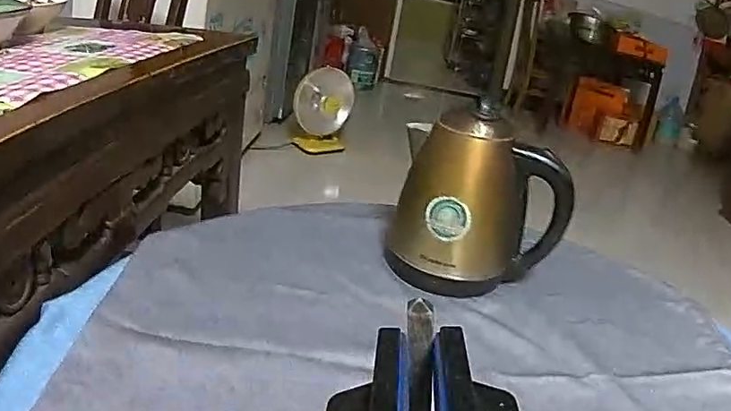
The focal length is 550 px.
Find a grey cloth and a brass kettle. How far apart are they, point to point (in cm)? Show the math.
Grey cloth: pixel (214, 356), depth ≈ 47.1 cm
Brass kettle: pixel (458, 227), depth ≈ 62.0 cm
Difference across the image ≈ 26.1 cm
Depth difference = 62.0 − 47.1 = 14.9 cm
Total distance = √(difference across the image² + depth difference²) = √(26.1² + 14.9²) = 30.1 cm
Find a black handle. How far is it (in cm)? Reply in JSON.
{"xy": [533, 163], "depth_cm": 63.1}
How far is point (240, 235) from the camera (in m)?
0.688
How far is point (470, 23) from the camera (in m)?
4.815
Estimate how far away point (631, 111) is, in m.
4.137
